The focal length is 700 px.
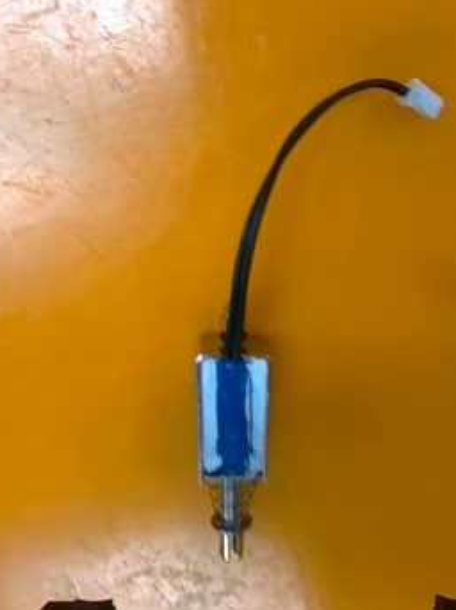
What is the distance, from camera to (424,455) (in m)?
0.169

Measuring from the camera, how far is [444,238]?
0.504 feet

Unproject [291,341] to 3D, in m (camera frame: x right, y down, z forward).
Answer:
(0.015, 0.008, 0.161)

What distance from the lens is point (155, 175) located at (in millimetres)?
151

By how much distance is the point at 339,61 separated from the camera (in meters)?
0.144

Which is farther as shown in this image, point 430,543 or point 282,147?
point 430,543

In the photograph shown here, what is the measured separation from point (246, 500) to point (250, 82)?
9.4cm

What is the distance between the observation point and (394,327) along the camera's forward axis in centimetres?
16.0

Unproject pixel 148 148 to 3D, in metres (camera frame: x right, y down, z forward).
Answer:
(-0.017, -0.033, 0.150)

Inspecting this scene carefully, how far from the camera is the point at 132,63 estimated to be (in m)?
0.145

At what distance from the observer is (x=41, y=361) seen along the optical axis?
0.163 m

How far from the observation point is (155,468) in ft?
0.559

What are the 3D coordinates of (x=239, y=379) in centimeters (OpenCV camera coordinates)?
(0.3, 1.6, 14.9)

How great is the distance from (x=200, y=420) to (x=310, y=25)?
86 mm

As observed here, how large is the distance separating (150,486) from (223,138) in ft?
0.276

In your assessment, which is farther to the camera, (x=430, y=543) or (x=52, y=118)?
(x=430, y=543)

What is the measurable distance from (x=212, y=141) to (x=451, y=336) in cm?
7.0

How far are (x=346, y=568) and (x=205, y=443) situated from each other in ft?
0.185

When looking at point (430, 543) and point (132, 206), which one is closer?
point (132, 206)

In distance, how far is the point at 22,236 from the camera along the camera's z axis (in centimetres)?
15.5

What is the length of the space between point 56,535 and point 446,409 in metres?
0.100
